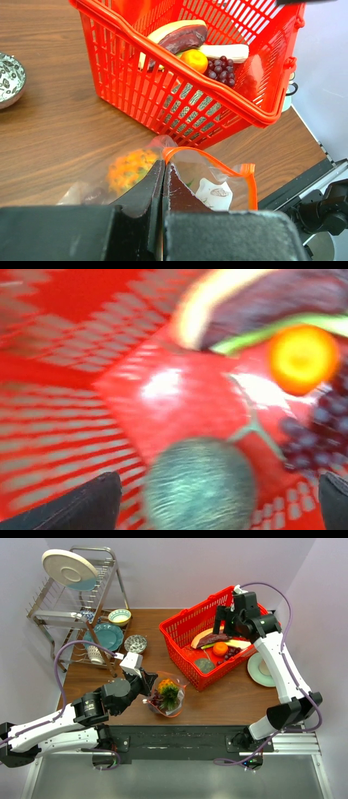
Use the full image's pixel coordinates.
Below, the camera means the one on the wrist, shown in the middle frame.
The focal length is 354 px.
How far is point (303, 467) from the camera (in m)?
0.375
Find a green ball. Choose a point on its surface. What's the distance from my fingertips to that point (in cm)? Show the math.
Where the fingertips would meet: pixel (217, 479), depth: about 14.9 cm
Green ball: pixel (196, 492), depth: about 32.4 cm
Forward = object depth - fingertip depth = 32.4 - 14.9 = 17.5 cm
Right of the fingertips: about -2.1 cm
Down from the fingertips: about 3.3 cm
Total distance = sqrt(forward^2 + right^2 + down^2) = sqrt(17.5^2 + (-2.1)^2 + 3.3^2) = 17.9 cm
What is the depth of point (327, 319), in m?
0.380
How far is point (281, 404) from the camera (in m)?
0.419
